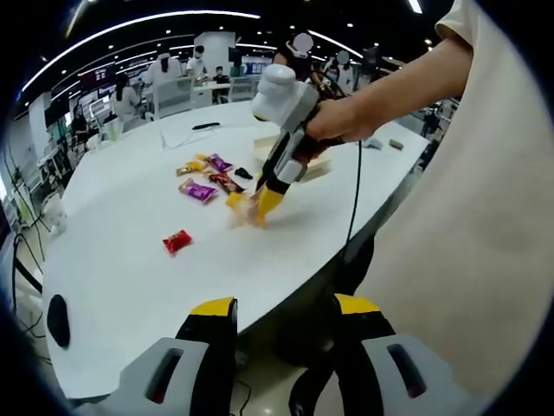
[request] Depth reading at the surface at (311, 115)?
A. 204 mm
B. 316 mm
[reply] A. 204 mm
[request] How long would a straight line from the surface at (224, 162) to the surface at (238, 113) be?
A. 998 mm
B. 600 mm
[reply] B. 600 mm
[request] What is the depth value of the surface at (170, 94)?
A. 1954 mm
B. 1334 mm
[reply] B. 1334 mm
